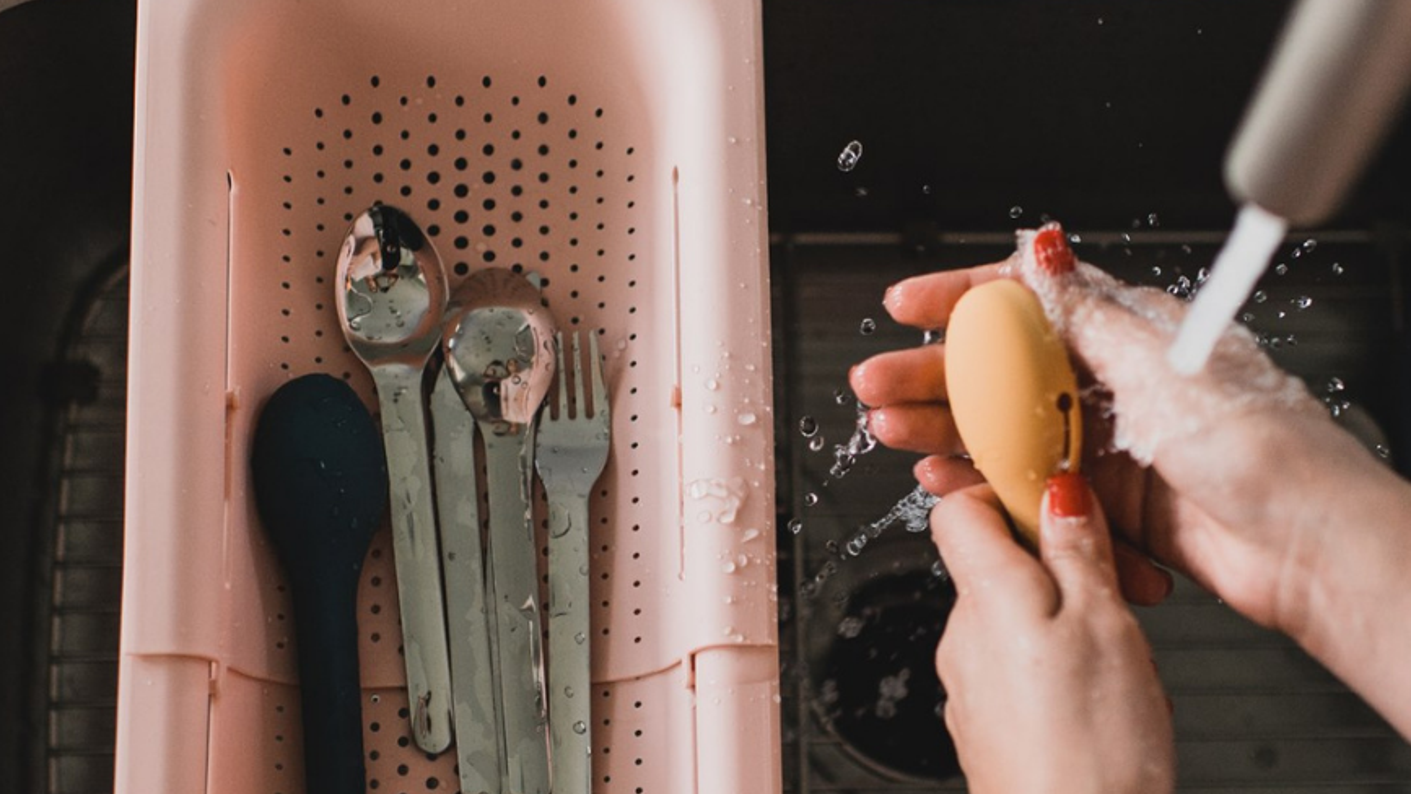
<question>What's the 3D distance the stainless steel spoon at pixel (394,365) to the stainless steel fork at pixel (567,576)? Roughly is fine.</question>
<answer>about 10 centimeters</answer>
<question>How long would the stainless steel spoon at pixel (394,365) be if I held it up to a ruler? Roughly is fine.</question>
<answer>about 19 centimeters</answer>
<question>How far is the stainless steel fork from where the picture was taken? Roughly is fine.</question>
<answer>about 76 centimeters</answer>
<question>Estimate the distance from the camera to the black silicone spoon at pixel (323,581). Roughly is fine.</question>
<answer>about 74 centimeters</answer>
